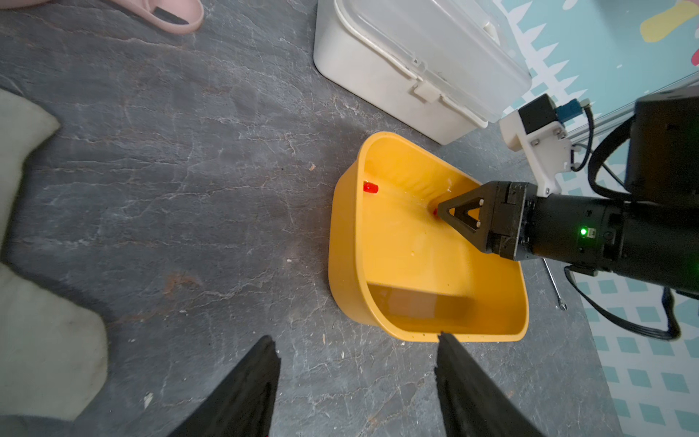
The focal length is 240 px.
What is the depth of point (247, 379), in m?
0.073
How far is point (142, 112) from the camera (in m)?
0.173
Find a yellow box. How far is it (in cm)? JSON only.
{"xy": [413, 283], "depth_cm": 27.1}
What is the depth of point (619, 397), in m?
0.537
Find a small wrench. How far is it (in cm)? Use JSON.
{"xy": [561, 302], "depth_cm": 50.1}
